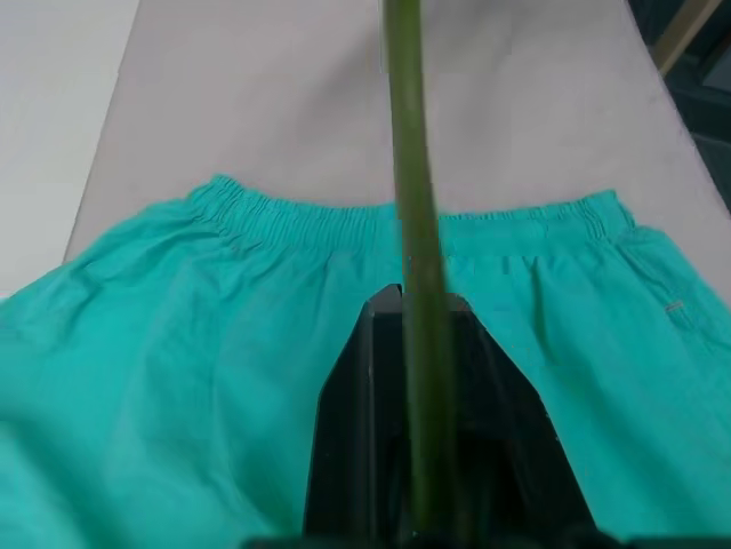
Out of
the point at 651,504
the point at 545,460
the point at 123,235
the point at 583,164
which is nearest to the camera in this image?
the point at 545,460

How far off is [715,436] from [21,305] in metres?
0.323

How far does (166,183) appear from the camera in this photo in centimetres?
26.5

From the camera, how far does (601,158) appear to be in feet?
0.932

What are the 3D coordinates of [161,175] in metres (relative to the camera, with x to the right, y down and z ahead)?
(-0.120, -0.061, 0.268)

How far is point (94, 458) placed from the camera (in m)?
0.187

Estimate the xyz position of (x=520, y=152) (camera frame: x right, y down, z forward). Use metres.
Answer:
(0.100, -0.079, 0.283)

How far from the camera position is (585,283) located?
0.714ft

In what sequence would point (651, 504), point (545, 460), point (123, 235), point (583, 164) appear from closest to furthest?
point (545, 460), point (651, 504), point (123, 235), point (583, 164)

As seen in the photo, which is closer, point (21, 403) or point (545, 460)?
point (545, 460)

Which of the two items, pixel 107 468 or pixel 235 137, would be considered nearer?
pixel 107 468

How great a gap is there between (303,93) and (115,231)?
0.501 feet

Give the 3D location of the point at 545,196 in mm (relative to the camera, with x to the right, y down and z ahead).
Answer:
(110, -49, 270)

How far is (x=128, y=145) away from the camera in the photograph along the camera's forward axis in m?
0.277

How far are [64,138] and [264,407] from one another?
0.727ft

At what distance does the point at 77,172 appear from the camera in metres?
0.266

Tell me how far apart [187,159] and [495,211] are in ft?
0.616

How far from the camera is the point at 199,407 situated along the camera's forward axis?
0.191 m

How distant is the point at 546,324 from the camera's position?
8.28 inches

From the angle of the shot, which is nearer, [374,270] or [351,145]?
[374,270]

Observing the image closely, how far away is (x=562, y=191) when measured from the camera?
10.70 inches

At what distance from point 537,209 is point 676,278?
75 millimetres

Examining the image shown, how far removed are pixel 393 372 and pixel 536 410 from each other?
0.022 m
